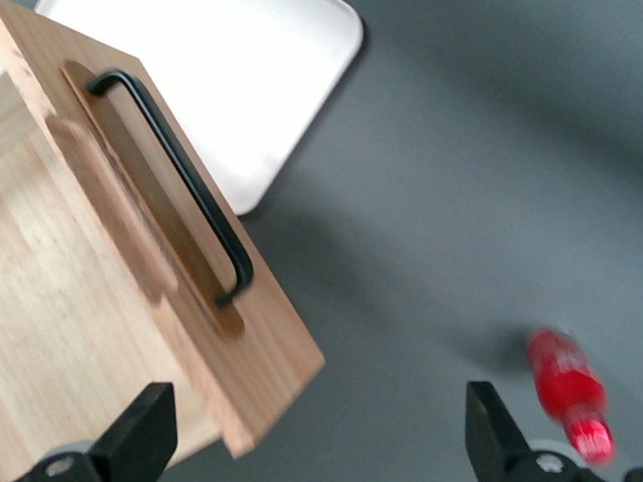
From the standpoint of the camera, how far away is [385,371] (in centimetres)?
56.3

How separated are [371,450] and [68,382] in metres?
0.334

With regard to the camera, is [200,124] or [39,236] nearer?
[39,236]

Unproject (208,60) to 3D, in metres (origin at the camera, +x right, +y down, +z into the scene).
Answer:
(-0.132, -0.211, 0.575)

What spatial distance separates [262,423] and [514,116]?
387mm

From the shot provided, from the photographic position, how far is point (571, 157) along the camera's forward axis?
48.2 centimetres

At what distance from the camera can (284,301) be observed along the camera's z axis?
0.404 metres

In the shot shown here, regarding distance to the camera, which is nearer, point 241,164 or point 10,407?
point 10,407

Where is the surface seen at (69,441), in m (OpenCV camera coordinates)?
(-0.210, 0.168, 0.429)

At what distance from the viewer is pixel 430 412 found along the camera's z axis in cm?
55.4

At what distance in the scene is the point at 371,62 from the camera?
1.726ft

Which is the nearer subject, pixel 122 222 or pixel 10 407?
pixel 122 222

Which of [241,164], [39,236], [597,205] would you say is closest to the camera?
[39,236]

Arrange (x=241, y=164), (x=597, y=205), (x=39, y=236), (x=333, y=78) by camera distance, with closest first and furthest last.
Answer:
(x=39, y=236) < (x=597, y=205) < (x=333, y=78) < (x=241, y=164)

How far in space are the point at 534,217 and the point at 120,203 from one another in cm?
39.7

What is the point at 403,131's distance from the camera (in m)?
0.526

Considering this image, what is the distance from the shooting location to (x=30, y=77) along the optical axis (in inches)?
10.78

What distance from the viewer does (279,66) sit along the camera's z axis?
1.814ft

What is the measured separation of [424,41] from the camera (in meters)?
0.509

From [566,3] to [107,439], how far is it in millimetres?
536

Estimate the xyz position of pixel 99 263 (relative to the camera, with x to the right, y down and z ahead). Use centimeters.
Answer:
(-17.7, 1.8, 40.4)

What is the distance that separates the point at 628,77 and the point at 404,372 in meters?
0.383
